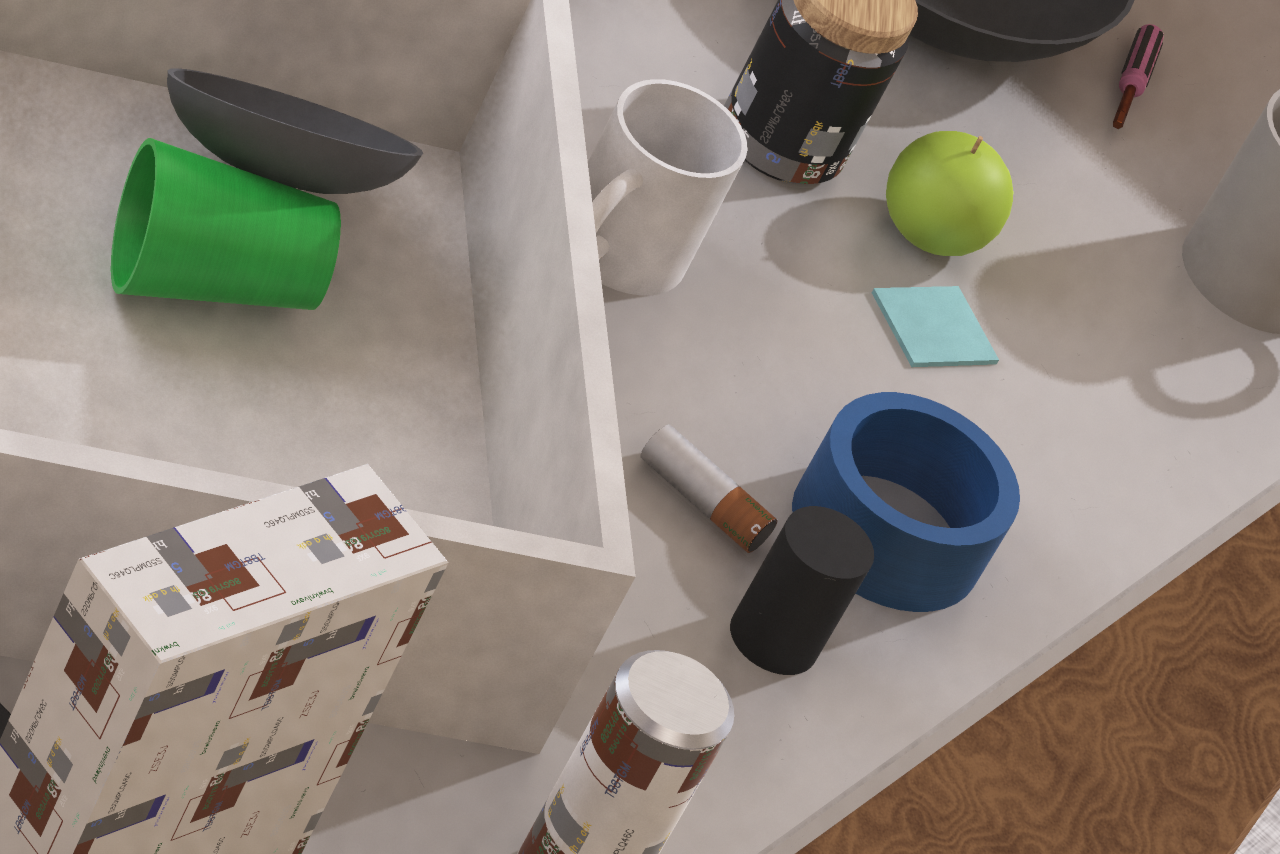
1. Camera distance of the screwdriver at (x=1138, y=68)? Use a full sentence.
In camera coordinates, the screwdriver at (x=1138, y=68) has a depth of 2.76 meters.
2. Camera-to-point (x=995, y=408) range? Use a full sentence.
The estimated depth of point (x=995, y=408) from the camera is 2.54 meters.
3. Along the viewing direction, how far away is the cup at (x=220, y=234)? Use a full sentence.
The photo places the cup at (x=220, y=234) at a depth of 2.33 meters.
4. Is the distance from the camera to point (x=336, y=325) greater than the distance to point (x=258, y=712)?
Yes
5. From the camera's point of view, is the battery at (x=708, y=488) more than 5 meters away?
No
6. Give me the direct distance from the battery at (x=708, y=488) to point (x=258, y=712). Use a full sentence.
A straight line from the battery at (x=708, y=488) to point (x=258, y=712) would be 0.44 meters long.
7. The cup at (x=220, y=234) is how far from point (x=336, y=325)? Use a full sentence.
The distance of point (x=336, y=325) from the cup at (x=220, y=234) is about 0.10 meters.
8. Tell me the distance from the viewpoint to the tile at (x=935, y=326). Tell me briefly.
The tile at (x=935, y=326) sits 2.57 meters from the camera.
